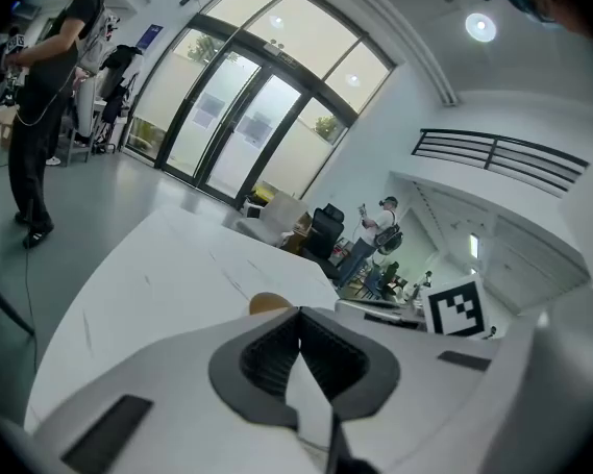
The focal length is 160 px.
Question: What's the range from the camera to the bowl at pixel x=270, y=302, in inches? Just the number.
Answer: 12.8

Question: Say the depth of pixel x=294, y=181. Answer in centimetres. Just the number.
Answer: 281.1

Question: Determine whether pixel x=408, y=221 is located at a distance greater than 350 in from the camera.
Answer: No

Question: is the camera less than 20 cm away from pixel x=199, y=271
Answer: No

